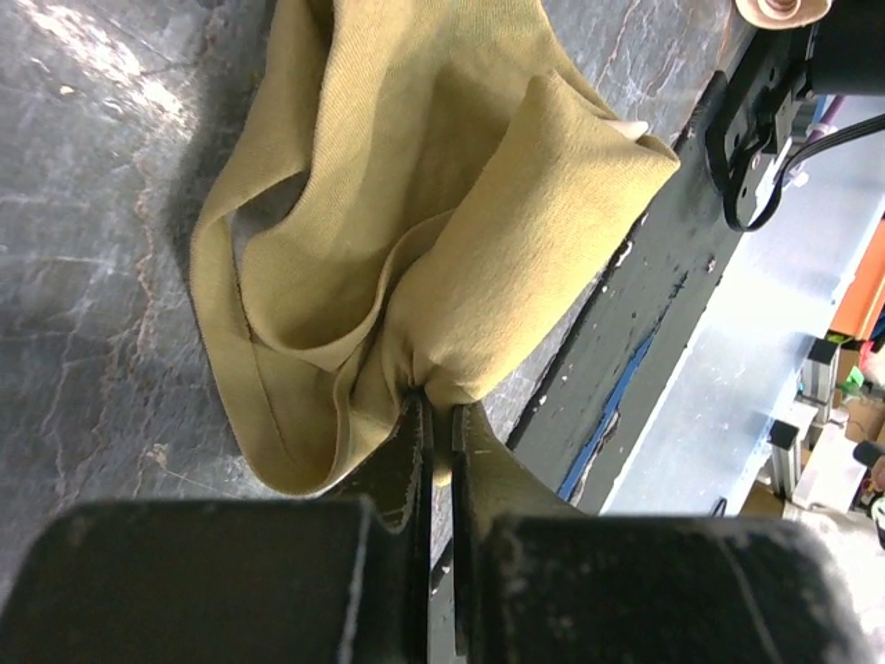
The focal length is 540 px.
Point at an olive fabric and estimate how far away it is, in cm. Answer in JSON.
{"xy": [474, 187], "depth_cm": 11.0}
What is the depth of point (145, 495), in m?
0.113
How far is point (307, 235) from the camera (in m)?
0.113
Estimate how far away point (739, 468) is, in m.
0.564
